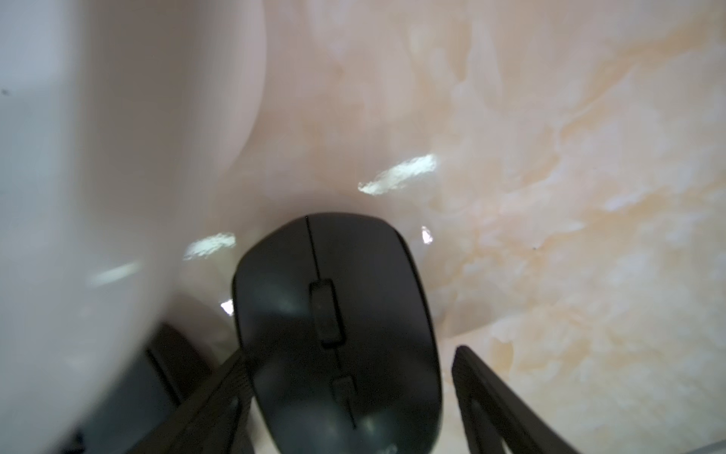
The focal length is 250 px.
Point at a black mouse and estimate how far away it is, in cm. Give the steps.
Pixel: (334, 319)
Edge pixels: (247, 357), (430, 321)
Span in the image = √((430 − 247)² + (357 − 321)²) = 187 px
True span ≈ 5.1 cm
Distance = focal length × true span / span in the image = 250 × 5.1 / 187 = 6.8 cm
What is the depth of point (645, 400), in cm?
13.3
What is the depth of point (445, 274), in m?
0.10
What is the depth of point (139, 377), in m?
0.08
